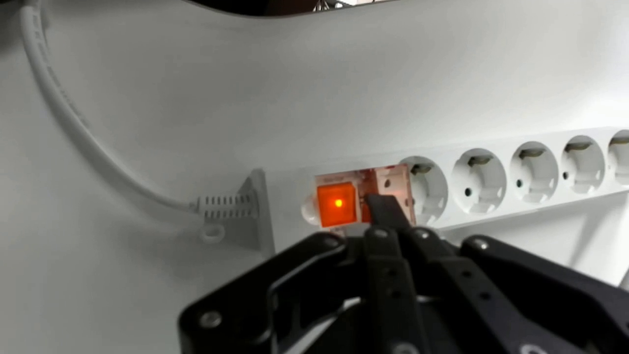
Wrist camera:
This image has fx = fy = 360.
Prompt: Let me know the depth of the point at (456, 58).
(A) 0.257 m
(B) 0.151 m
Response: A

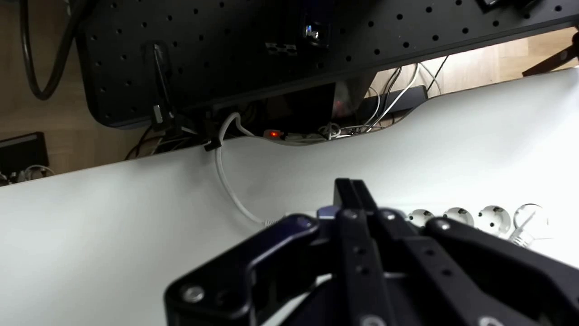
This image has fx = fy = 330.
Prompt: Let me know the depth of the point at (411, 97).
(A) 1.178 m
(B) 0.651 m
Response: A

